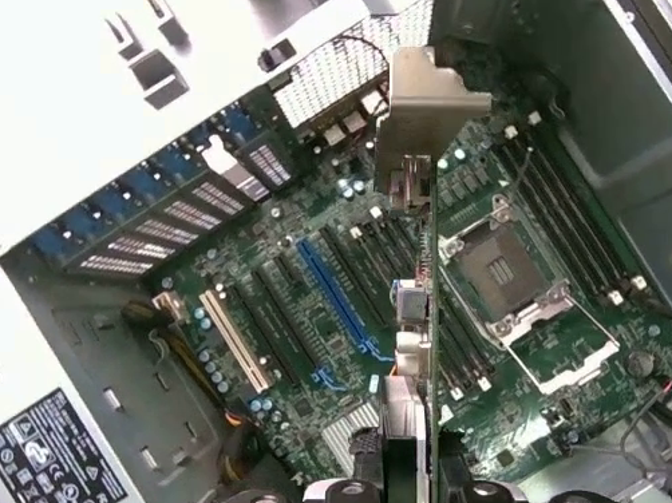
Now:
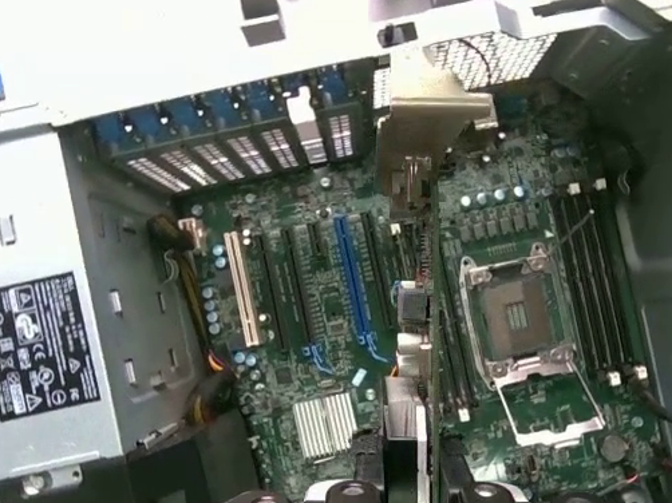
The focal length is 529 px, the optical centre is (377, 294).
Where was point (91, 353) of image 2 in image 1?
[104, 456]
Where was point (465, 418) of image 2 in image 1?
[486, 386]
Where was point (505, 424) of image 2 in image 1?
[528, 379]
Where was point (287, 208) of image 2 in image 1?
[249, 250]
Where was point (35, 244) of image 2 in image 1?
[18, 373]
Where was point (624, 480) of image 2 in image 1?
[661, 390]
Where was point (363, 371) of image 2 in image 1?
[375, 376]
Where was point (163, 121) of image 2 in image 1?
[96, 215]
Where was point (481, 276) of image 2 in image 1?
[453, 247]
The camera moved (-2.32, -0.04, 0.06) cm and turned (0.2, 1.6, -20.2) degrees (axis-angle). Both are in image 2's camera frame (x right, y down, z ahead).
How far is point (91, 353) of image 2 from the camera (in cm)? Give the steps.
Match in image 1: (104, 456)
Lens distortion: small
With the camera's turn undone = (104, 456) rotated by (-0.2, -1.6, 20.2) degrees = (45, 352)
Shift in x = 45 − 91 = -46 px
Pixels from centre = 45 − 377 = -332 px
Depth = (focal length × move right − pixels from centre × move ahead) ÷ shift = (529 × (-2.32) − (-332) × 0.06) ÷ (-46) = (-1227.28 − (-19.92)) ÷ (-46) = -1207.36 ÷ (-46) = 26.2 cm
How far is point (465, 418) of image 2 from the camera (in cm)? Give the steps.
Match in image 1: (486, 386)
Lens distortion: small
With the camera's turn undone = (486, 386) rotated by (-0.2, -1.6, 20.2) degrees = (433, 417)
Shift in x = 433 − 465 = -32 px
Pixels from centre = 433 − 377 = 56 px
Depth = (focal length × move right − pixels from centre × move ahead) ÷ shift = (529 × (-2.32) − 56 × 0.06) ÷ (-32) = (-1227.28 − 3.36) ÷ (-32) = -1230.64 ÷ (-32) = 38.5 cm
